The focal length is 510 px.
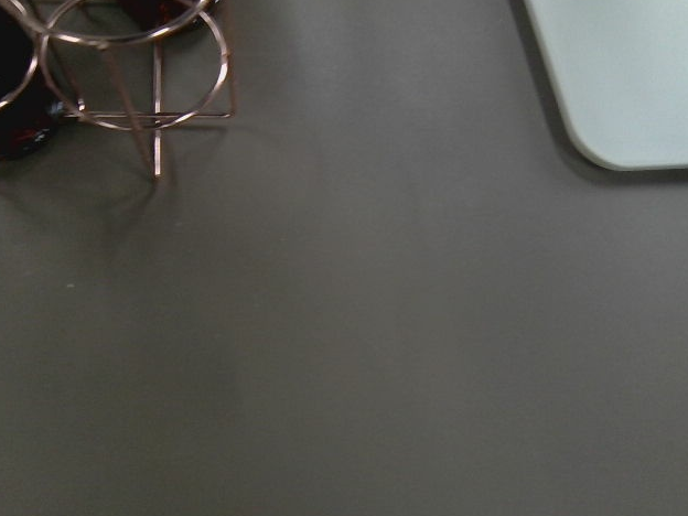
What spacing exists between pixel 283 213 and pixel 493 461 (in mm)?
186

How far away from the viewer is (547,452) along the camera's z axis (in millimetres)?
293

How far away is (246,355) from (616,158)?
0.964ft

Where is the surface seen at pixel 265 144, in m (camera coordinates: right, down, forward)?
(-0.049, -0.071, 0.322)

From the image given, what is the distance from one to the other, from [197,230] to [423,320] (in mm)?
142

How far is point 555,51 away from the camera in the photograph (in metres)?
0.40

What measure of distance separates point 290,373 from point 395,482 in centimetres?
8.0

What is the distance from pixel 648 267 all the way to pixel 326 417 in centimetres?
24.0

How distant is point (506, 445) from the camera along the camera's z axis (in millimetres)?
289

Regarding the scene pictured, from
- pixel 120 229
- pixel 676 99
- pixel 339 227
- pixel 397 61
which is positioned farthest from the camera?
pixel 676 99

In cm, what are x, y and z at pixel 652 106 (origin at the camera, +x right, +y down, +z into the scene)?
(23.7, -11.7, 39.5)

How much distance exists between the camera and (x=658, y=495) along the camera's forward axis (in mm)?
297

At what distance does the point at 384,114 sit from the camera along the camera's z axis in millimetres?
348

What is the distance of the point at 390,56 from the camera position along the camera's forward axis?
0.36 m

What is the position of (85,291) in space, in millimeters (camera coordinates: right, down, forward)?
(-138, 18, 273)

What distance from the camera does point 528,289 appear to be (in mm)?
325

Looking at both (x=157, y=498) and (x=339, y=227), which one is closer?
(x=157, y=498)

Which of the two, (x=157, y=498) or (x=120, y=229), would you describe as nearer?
(x=157, y=498)

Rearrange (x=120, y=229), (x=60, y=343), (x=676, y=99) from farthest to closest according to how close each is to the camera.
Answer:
(x=676, y=99)
(x=120, y=229)
(x=60, y=343)

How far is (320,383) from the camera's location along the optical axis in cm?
28.1

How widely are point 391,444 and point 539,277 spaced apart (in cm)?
14.3

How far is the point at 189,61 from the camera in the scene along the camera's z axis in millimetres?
331

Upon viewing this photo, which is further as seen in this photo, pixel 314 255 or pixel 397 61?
pixel 397 61
